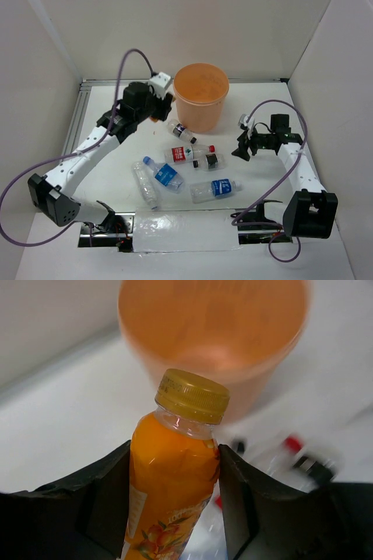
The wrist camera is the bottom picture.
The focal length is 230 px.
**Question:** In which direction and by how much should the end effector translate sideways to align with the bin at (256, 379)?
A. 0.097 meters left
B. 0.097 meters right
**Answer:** B

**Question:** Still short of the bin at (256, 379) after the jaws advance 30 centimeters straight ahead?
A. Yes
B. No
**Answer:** B

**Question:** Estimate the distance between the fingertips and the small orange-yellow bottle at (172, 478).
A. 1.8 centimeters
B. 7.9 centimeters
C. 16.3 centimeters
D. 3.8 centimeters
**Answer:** D

